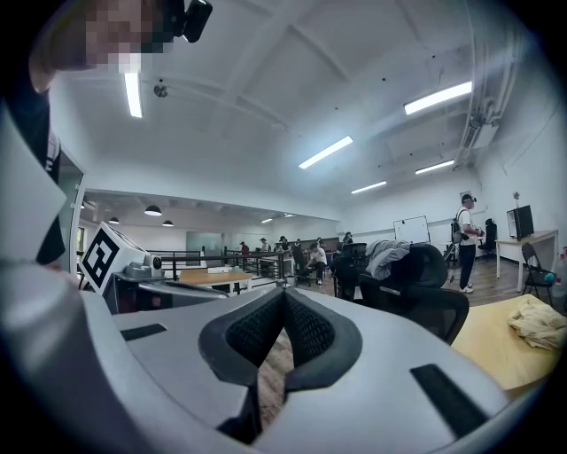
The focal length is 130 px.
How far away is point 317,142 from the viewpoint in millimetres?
3053

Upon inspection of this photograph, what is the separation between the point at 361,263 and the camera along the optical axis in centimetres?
142.6

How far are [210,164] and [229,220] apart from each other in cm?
369.9

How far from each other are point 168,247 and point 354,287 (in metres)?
7.918

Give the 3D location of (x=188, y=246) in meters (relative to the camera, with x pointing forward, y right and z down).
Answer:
(6.100, -5.044, 1.262)

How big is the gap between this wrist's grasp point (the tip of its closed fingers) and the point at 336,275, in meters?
1.846

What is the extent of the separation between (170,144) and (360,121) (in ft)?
14.995

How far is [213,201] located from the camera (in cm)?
307.1

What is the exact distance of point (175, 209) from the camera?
18.767 ft

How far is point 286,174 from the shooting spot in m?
4.442

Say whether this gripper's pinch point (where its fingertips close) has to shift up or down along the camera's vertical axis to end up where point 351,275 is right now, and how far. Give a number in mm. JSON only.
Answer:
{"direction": "down", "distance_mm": 588}

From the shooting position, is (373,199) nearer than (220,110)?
No

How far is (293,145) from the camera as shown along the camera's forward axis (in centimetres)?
319.9

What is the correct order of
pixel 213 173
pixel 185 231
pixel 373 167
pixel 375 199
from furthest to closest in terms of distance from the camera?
pixel 185 231
pixel 375 199
pixel 373 167
pixel 213 173

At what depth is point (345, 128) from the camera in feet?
8.311

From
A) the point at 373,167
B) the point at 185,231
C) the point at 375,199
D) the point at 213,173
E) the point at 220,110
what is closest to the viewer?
the point at 220,110

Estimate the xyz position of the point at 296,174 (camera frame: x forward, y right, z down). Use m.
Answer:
(4.496, 0.414, -1.694)

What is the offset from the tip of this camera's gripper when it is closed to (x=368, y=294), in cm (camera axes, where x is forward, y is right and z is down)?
(47.5, 44.7, 32.2)

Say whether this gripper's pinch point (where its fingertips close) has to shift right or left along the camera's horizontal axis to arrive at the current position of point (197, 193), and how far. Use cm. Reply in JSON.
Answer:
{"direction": "left", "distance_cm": 209.5}

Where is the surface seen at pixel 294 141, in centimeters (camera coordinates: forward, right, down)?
(304.8, 25.3, -203.8)

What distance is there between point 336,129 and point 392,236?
4.162 metres

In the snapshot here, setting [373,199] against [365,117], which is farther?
[373,199]

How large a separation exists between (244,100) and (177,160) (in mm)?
2130

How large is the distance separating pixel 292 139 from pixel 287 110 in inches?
32.19

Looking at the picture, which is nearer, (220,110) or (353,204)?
(220,110)

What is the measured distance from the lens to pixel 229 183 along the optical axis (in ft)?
11.000

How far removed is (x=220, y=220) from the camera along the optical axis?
640.6 cm
